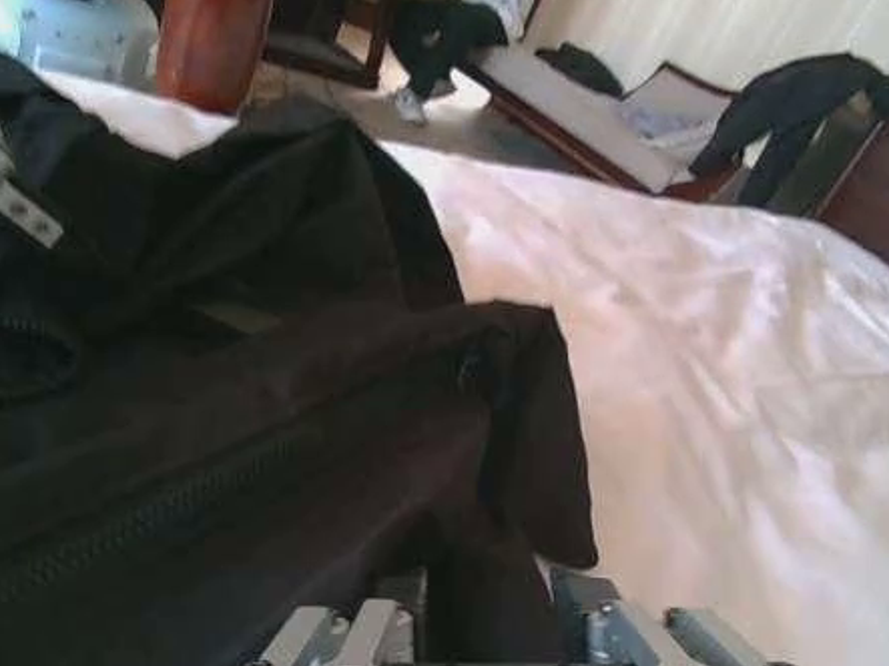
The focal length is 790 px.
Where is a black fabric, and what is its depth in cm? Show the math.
Pixel: (574, 63)
Endpoints: (545, 48), (622, 87)
Apparent size = sqrt((622 - 545)^2 + (87 - 48)^2) = 86 px
Real size ≈ 44.2 cm
Depth = focal length * real size / apparent size = 790 * 44.2 / 86 = 406.0 cm
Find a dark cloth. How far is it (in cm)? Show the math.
Pixel: (432, 33)
Endpoints: (399, 61), (480, 5)
Apparent size = sqrt((480 - 399)^2 + (61 - 5)^2) = 98 px
Real size ≈ 46.6 cm
Depth = focal length * real size / apparent size = 790 * 46.6 / 98 = 375.7 cm
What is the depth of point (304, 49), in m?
3.374
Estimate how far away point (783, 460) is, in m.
0.538
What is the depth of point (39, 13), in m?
1.999
